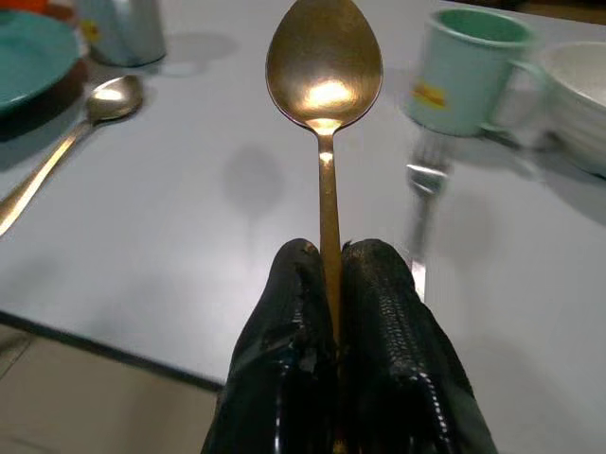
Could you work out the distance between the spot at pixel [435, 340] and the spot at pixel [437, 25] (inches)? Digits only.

11.1

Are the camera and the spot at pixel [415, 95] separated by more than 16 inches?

No

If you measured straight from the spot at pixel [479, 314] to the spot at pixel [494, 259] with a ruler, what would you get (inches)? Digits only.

1.7

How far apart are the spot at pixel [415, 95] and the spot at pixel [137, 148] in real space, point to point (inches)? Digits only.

8.9

